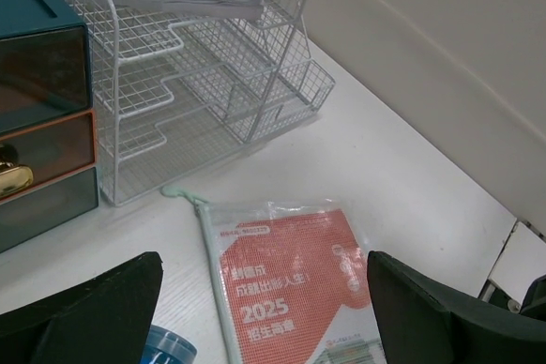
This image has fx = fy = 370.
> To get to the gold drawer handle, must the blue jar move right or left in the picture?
left
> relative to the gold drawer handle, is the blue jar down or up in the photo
down
